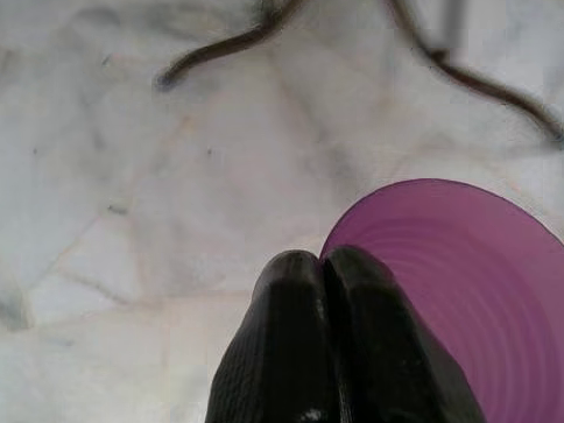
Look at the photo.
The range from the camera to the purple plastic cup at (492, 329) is 13.8 cm.
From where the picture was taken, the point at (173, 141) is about 80.5 cm away.
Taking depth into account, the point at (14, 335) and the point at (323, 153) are 56.6 cm apart.
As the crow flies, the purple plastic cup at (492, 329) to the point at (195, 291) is 61.3 cm.
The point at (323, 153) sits 77.8 cm from the camera.
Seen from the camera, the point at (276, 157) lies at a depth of 78.2 cm.
